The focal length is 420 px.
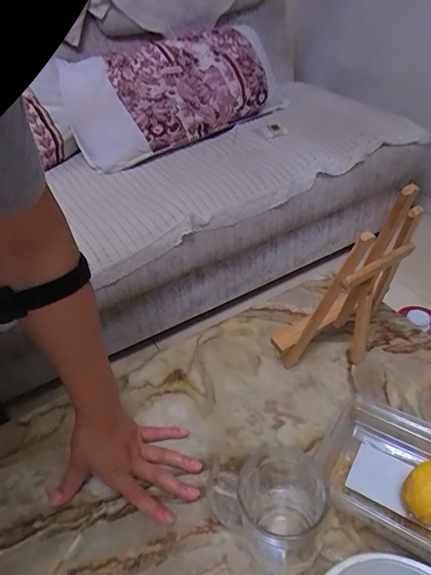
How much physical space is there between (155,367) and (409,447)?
0.351 m

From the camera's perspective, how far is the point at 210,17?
1531 millimetres

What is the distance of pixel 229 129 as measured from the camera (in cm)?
139.5

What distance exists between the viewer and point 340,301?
58.5 centimetres

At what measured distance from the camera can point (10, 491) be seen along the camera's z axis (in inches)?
20.10

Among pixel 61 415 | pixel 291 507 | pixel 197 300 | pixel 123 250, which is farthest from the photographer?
pixel 197 300

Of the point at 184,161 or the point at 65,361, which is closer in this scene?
the point at 65,361

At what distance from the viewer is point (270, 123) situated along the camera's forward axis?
1394mm

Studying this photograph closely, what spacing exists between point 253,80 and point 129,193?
588 mm

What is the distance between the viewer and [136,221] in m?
1.057

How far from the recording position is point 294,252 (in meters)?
1.360

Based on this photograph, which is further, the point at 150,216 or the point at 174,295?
the point at 174,295

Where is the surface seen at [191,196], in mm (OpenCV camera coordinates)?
(-65, -241, 1112)

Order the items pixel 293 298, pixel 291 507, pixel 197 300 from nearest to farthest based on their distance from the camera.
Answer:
pixel 291 507, pixel 293 298, pixel 197 300

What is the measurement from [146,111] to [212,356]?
864 millimetres

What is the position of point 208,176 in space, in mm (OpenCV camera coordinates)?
(-20, -312, 1168)

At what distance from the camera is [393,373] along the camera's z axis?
1.916ft

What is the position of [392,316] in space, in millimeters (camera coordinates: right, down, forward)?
(285, 47, 674)

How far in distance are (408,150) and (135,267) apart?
953mm

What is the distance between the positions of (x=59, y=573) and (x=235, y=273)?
37.45 inches

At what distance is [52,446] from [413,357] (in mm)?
512

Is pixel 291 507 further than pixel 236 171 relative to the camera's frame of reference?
No

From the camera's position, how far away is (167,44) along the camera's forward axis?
132.7 cm
